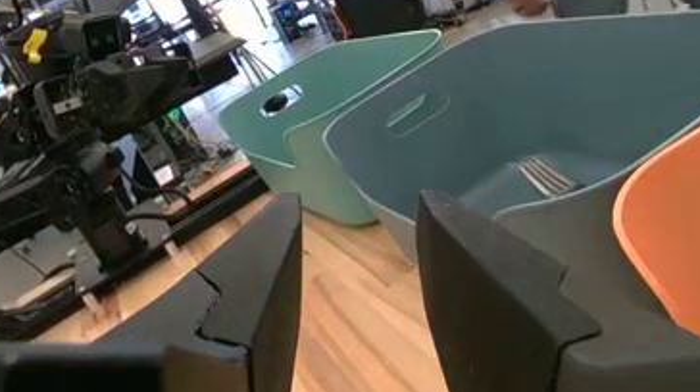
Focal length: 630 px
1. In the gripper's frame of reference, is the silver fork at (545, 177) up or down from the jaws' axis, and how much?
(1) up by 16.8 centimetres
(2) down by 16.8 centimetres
2
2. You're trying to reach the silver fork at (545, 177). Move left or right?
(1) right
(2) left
1
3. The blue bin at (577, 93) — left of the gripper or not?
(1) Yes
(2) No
2
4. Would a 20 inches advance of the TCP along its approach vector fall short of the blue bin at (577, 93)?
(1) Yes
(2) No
2
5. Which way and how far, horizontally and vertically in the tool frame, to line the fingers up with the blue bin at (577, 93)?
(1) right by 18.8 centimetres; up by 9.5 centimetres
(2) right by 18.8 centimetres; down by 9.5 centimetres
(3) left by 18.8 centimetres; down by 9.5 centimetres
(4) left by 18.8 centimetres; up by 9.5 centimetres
2
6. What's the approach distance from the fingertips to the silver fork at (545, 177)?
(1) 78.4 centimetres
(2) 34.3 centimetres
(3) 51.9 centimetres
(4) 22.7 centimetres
2
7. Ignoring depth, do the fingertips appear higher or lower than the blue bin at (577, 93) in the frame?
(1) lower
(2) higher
1
